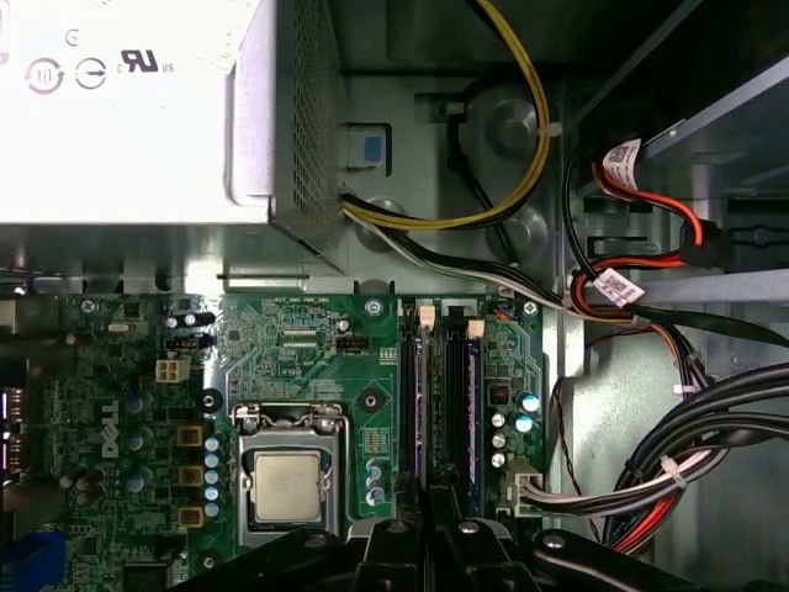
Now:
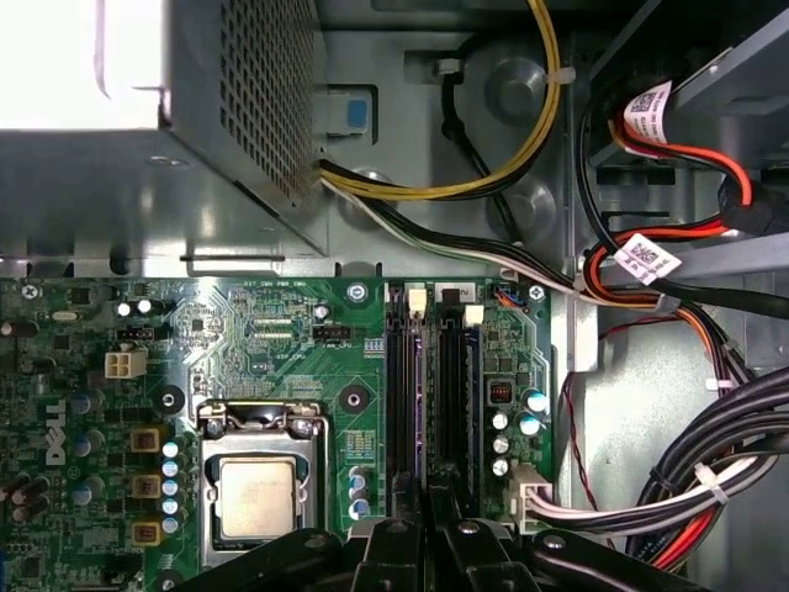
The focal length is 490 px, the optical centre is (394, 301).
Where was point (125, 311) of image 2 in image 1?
[172, 323]
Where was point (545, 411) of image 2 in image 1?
[537, 411]
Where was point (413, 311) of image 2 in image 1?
[423, 325]
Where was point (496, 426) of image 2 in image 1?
[494, 424]
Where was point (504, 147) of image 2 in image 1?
[503, 178]
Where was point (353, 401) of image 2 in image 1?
[370, 402]
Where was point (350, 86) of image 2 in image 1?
[367, 125]
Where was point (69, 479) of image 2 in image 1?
[122, 469]
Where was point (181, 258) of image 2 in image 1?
[218, 276]
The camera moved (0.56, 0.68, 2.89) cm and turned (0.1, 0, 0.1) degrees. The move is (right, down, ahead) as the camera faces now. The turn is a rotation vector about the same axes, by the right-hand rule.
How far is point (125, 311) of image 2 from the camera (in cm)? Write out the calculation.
In image 1: (172, 323)
Lens distortion: small
Without the rotation = (172, 323) rotated by (-0.1, 0, -0.1) degrees = (172, 324)
Parallax in x = 172 - 125 = 47 px
Pixels from centre = 172 - 394 = -222 px
Depth = (focal length × move right - pixels from centre × move ahead) / parallax = (490 × 0.56 - (-222) × 2.89) / 47 = (274.4 - (-641.58)) / 47 = 915.98 / 47 = 19.5 cm
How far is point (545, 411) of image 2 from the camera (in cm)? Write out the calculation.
In image 1: (537, 411)
Lens distortion: small
Without the rotation = (537, 411) rotated by (-0.1, 0, -0.1) degrees = (537, 412)
Parallax in x = 537 - 545 = -8 px, too small to triangulate
Estimated depth ≈ 19.4 cm
